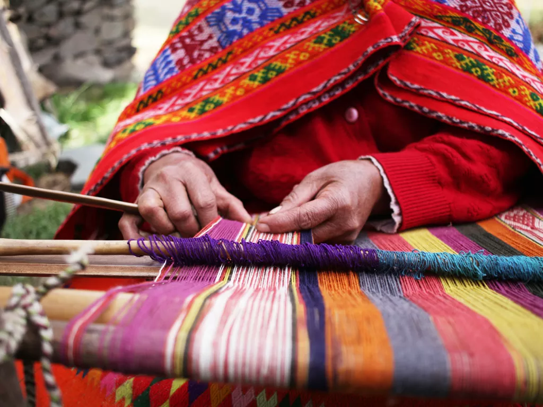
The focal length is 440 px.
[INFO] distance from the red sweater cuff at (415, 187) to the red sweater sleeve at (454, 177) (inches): 2
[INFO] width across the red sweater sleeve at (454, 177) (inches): 5
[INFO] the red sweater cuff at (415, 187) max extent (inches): 4
